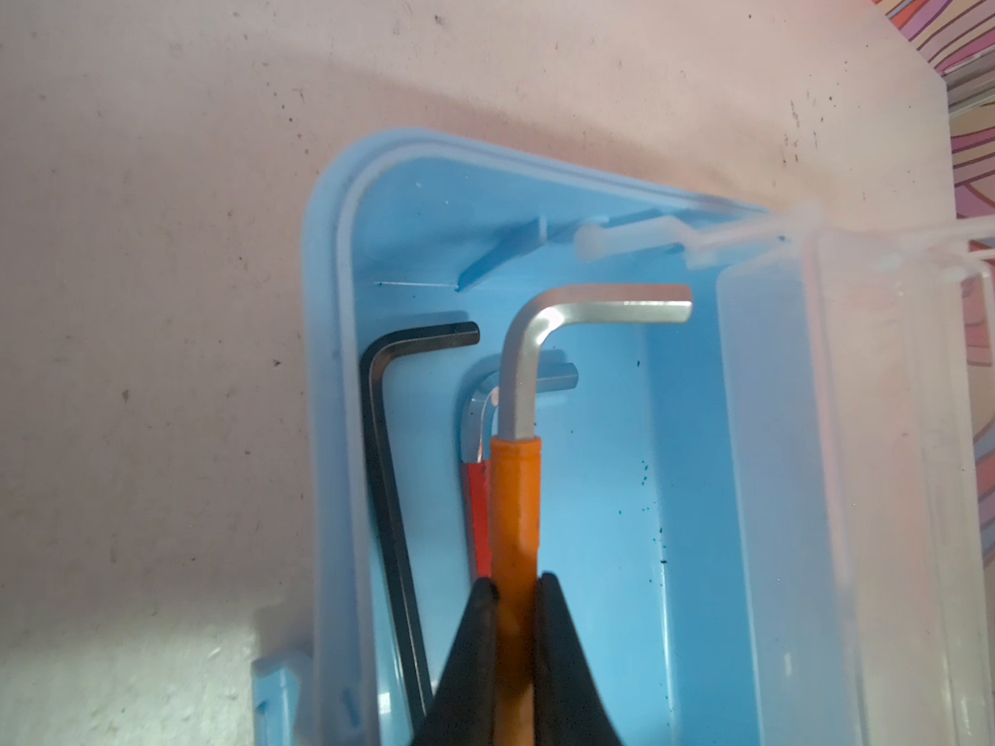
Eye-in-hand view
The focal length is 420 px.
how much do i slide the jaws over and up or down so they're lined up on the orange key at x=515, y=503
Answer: 0.3 cm right / 2.4 cm up
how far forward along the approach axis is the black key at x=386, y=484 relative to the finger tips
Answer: approximately 4.5 cm
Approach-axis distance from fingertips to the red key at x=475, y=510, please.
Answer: approximately 4.9 cm
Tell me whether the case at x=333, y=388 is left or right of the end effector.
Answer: left
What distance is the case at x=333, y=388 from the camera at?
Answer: approximately 6.9 cm
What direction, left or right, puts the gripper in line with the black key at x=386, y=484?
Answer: left
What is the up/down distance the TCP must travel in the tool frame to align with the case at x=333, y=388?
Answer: 5.4 cm up
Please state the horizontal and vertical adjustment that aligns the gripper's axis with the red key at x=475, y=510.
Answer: 0.9 cm left / 2.0 cm down
